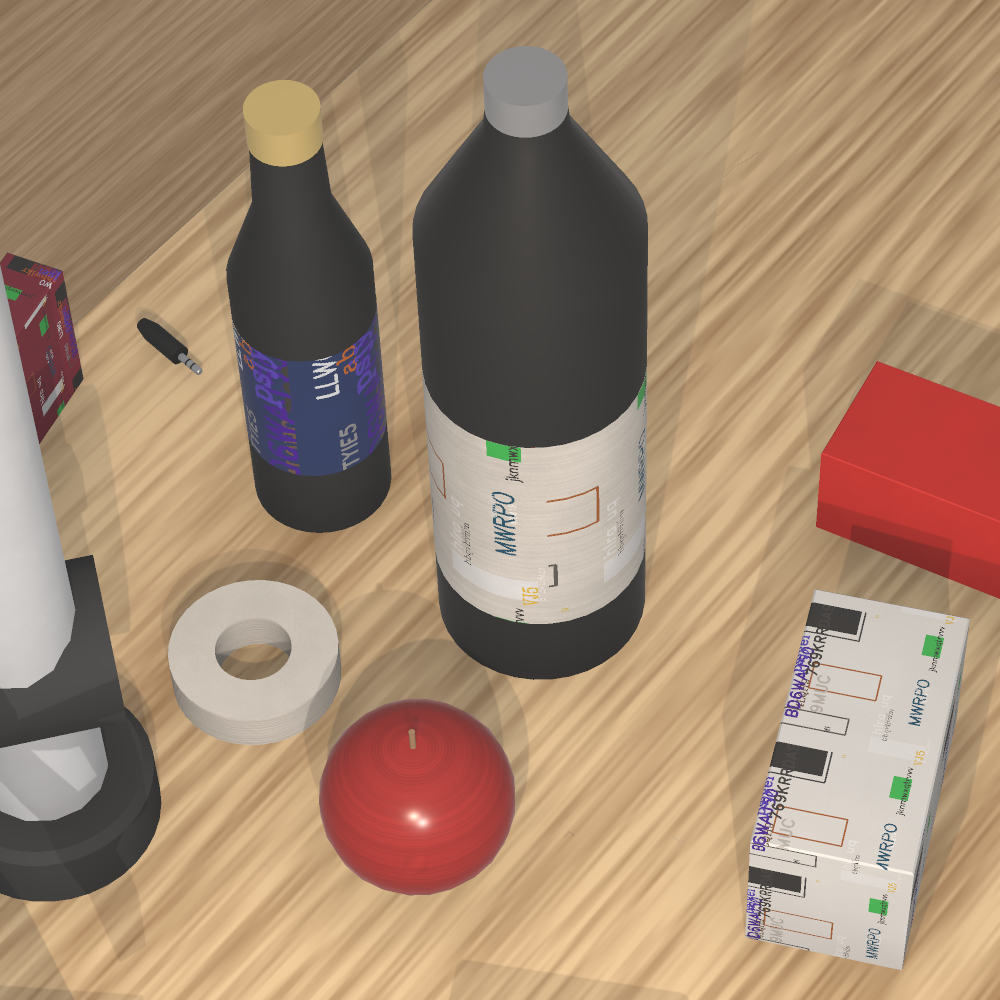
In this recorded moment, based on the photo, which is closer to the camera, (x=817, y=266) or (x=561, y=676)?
(x=561, y=676)

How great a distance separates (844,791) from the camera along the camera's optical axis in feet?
4.290

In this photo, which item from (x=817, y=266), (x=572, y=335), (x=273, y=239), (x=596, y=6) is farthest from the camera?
(x=596, y=6)

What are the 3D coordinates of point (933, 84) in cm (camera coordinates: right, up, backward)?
(20.8, 19.9, -163.8)

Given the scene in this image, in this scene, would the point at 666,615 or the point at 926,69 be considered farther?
the point at 926,69

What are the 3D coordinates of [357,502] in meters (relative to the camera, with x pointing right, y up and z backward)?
(-0.061, -0.001, -1.473)

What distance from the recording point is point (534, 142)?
1.218 m

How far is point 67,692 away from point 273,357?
185 millimetres

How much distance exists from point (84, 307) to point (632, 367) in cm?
143.9

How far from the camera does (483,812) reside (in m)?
1.326

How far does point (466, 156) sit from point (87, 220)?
1.542 meters

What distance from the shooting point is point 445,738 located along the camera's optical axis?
133.0 centimetres

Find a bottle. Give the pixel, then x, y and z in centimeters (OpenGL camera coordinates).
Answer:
[535, 381], at (1.3, 4.4, -127.8)

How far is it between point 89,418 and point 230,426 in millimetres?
64

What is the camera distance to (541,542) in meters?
1.356

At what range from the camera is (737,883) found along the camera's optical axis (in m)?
1.368

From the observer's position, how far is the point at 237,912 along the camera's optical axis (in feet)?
4.481

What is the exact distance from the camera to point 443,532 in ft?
4.558

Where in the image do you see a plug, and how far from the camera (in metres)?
[166, 344], 1.539 metres
